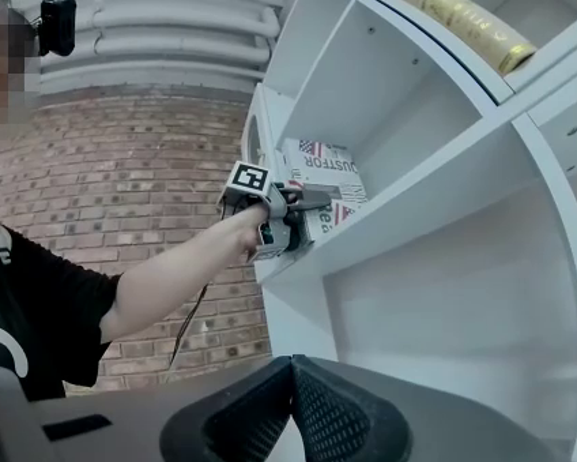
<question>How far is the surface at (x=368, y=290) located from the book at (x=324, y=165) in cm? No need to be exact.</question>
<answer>40 centimetres</answer>
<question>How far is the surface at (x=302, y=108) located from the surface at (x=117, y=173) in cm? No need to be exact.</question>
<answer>82 centimetres</answer>
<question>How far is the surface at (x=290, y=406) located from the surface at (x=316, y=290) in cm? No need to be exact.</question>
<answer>66 centimetres</answer>
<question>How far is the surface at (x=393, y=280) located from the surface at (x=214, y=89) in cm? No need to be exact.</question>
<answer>143 centimetres</answer>
